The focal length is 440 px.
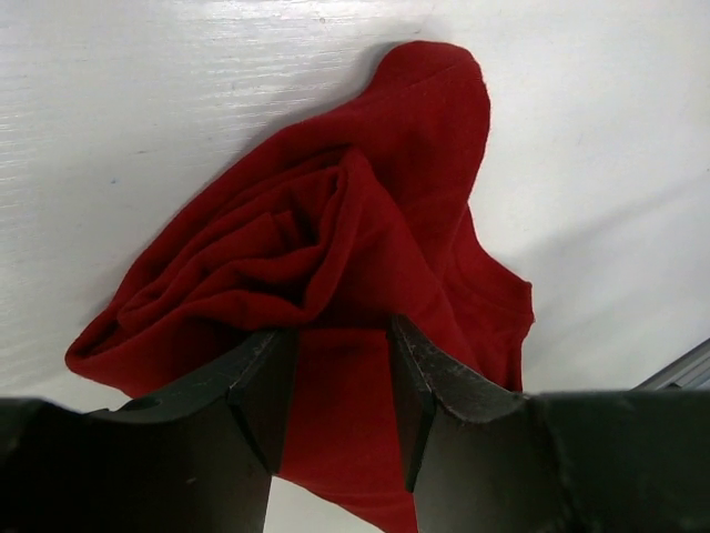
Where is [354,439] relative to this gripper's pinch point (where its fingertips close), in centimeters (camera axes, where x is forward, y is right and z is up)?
(0.9, 0.4, -4.5)

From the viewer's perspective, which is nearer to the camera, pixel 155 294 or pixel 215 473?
pixel 215 473

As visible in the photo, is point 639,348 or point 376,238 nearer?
point 376,238

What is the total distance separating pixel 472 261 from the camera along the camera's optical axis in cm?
20.9

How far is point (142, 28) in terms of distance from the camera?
109 mm

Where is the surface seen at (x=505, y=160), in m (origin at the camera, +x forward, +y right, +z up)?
(0.199, 0.068, 0.052)

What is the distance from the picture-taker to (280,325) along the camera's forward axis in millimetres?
128

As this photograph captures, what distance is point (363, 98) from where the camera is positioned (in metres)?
0.14

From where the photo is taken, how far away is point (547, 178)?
22.1 cm

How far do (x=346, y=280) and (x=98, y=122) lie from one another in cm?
8.3

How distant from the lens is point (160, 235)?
0.429 feet

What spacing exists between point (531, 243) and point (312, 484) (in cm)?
16.6

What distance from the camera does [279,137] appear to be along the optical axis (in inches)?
5.21

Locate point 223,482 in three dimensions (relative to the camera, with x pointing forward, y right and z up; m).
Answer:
(0.071, -0.022, -0.034)

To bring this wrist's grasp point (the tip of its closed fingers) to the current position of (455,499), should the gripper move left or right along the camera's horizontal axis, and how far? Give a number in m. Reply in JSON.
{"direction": "right", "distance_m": 0.020}

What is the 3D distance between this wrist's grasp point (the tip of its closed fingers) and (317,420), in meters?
0.04

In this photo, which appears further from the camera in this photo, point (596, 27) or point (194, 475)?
point (596, 27)

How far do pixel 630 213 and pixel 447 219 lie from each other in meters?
0.19

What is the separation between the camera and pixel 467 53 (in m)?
0.14

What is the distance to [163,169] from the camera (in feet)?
0.41

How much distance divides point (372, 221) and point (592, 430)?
0.11 metres

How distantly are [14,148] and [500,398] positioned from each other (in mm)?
126

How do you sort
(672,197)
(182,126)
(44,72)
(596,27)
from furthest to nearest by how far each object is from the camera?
(672,197), (596,27), (182,126), (44,72)

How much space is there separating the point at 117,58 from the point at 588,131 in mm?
212

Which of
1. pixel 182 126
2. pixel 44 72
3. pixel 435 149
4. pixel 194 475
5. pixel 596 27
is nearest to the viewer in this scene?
pixel 194 475

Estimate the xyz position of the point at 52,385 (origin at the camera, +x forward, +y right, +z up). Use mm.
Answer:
(138, -98, -36)

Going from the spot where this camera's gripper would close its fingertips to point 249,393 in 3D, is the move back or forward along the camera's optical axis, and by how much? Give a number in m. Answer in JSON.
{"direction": "back", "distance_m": 0.063}
